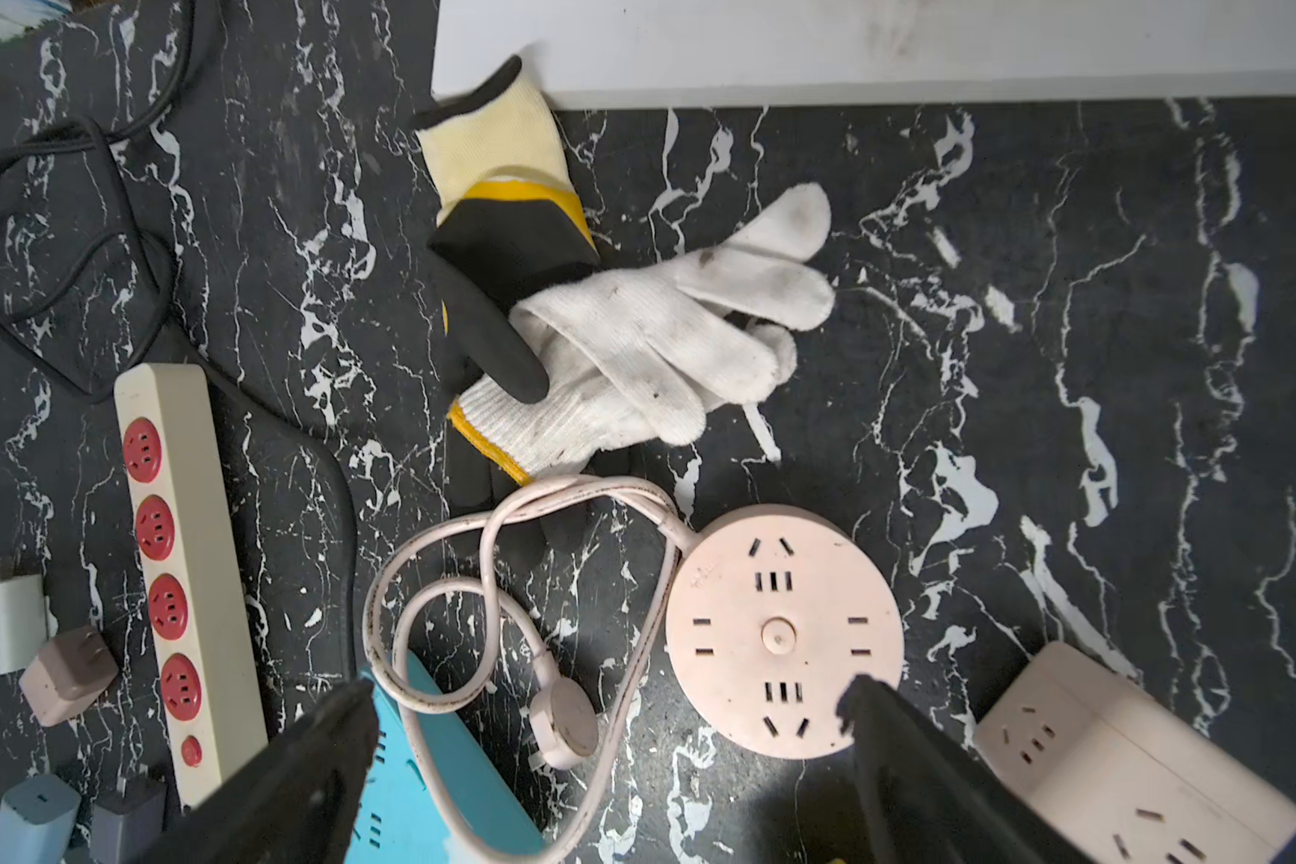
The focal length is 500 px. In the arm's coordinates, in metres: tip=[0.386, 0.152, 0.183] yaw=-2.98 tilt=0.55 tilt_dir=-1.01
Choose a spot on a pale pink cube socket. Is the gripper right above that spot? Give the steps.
Pale pink cube socket: at (67, 675)
Where the gripper would land: (688, 551)
Gap right in the picture: about -0.404 m
Gap up in the picture: about -0.098 m
Picture right, in the arm's axes = (cos(yaw), sin(yaw)) = (cos(-2.98), sin(-2.98)) = (-0.987, -0.161)
Picture up, in the arm's axes = (-sin(yaw), cos(yaw)) = (0.161, -0.987)
Move = gap right * picture right + gap up * picture up = -0.404 * (-0.987, -0.161) + (-0.098) * (0.161, -0.987) = (0.383, 0.162) m
Target = tip + move = (0.386, 0.152) + (0.383, 0.162) = (0.769, 0.314) m
Distance to move = sqrt(0.383^2 + 0.162^2) = 0.416 m
Lined up (within 0.02 m)? 0.416 >= 0.02, so no
